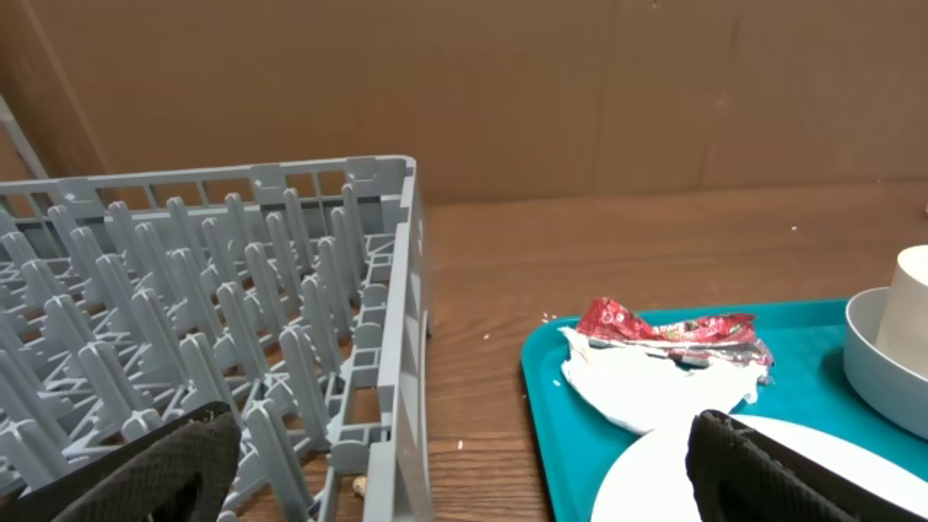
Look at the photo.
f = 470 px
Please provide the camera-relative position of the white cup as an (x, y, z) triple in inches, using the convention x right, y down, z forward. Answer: (10.0, 1.5, 10.7)
